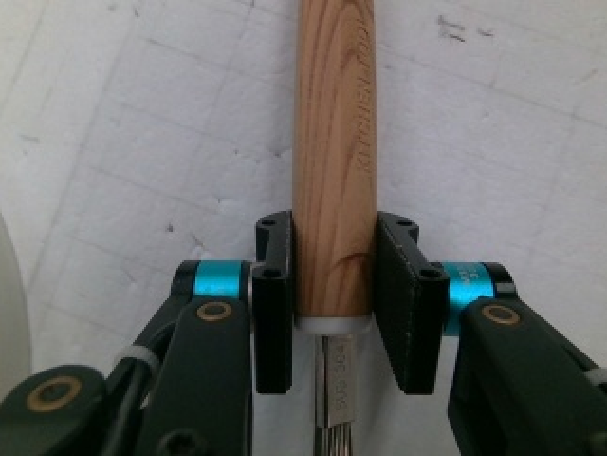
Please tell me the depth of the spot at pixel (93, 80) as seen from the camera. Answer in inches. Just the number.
4.5

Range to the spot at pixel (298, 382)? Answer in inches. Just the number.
4.3

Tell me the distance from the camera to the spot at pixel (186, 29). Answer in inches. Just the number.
4.5

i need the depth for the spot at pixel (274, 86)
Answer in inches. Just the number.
4.5

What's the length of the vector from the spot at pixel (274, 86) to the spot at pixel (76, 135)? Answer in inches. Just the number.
2.2

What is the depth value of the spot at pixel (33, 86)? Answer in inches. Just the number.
4.5

